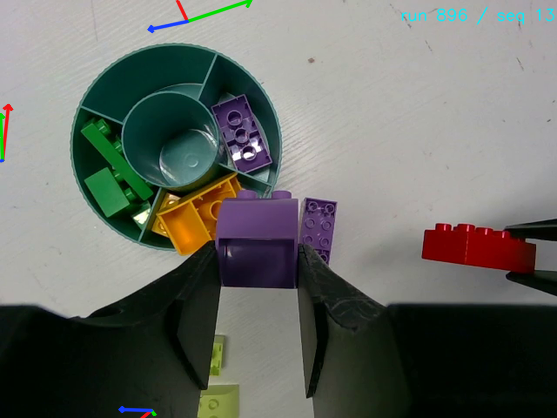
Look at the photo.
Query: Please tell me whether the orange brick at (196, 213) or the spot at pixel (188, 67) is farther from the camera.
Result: The spot at pixel (188, 67)
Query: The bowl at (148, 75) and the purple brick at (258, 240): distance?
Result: Approx. 20 cm
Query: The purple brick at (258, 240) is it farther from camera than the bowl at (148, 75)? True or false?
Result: False
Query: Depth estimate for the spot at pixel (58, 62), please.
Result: Approx. 33 cm
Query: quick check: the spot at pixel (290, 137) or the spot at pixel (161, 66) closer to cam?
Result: The spot at pixel (161, 66)
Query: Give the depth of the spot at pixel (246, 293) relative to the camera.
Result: Approx. 34 cm
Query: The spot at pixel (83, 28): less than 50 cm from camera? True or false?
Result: True
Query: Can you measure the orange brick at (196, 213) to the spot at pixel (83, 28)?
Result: Approx. 25 cm
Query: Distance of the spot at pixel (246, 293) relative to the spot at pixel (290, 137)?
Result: Approx. 16 cm
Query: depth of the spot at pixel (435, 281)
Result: Approx. 36 cm
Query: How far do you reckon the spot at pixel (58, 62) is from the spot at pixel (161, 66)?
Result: Approx. 14 cm
